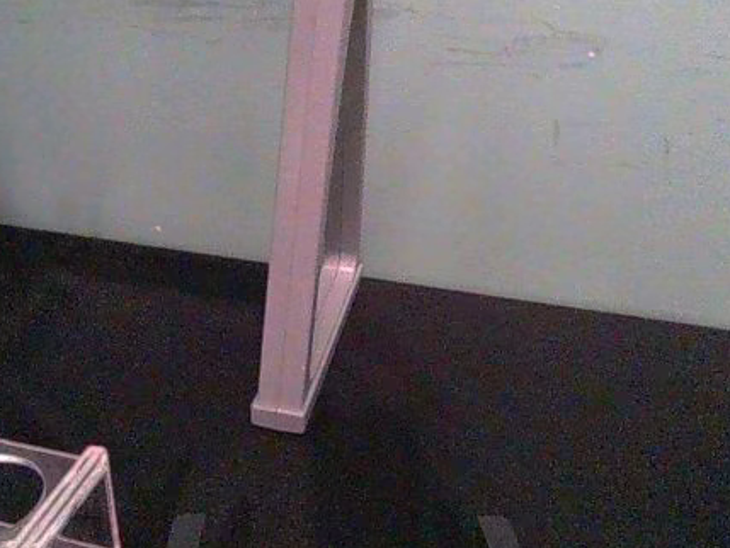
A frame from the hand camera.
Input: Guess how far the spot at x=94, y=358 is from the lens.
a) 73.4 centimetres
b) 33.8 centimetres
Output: b
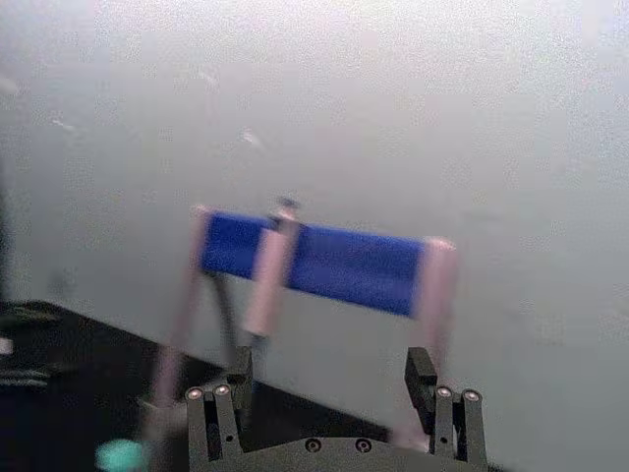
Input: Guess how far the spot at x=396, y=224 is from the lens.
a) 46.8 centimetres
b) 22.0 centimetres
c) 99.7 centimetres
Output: a
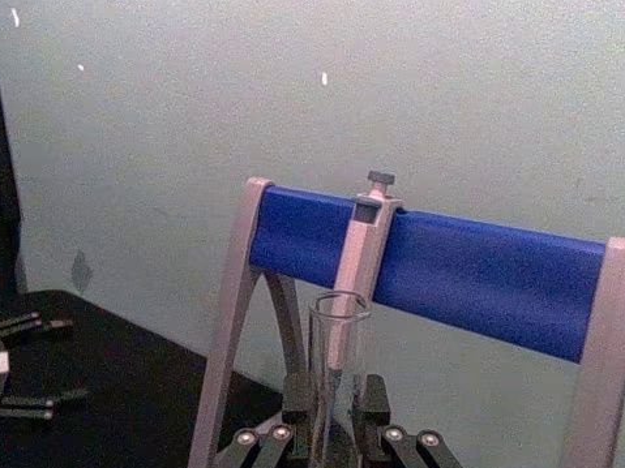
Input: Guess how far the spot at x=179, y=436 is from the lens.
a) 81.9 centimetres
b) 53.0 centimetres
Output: b
